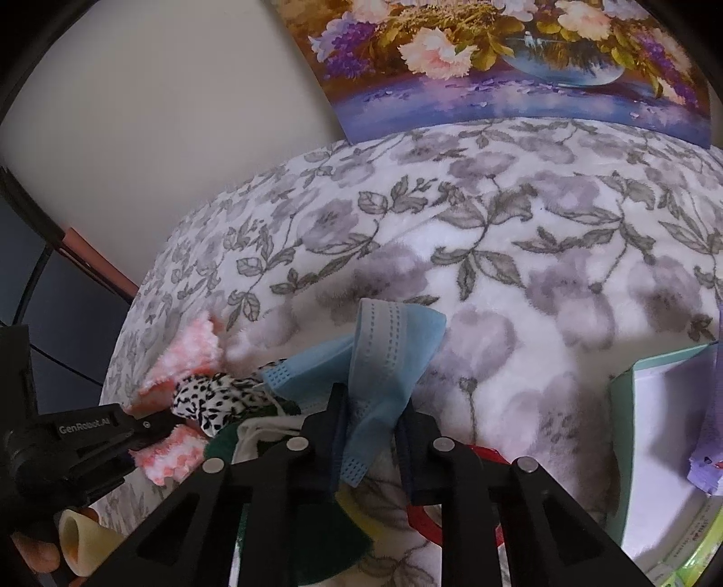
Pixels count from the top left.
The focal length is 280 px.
point column 520, row 295 depth estimate (inches): 5.8
point column 355, row 400 → point column 387, row 141 length (inches): 12.6
point column 516, row 159 to point column 519, row 342 straight line (inches): 7.2
